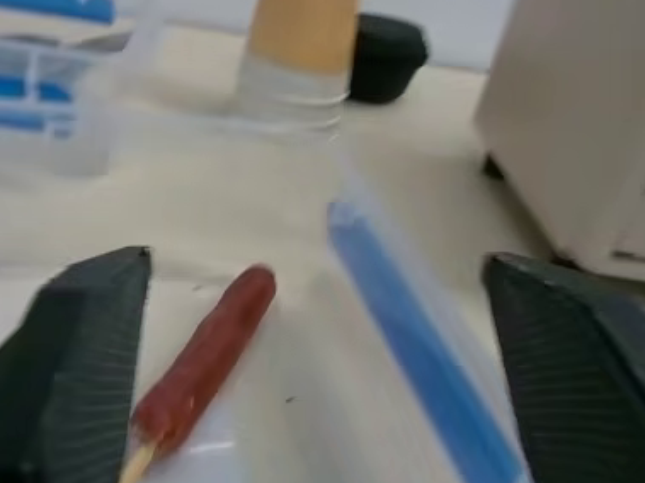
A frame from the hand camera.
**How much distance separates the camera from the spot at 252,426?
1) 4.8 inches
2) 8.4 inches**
2) 8.4 inches

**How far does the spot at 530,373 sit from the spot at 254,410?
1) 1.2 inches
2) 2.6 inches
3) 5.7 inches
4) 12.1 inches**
3) 5.7 inches

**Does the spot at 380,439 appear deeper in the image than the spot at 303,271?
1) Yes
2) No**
2) No

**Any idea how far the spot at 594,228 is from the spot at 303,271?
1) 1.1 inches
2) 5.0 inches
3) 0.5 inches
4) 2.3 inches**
2) 5.0 inches

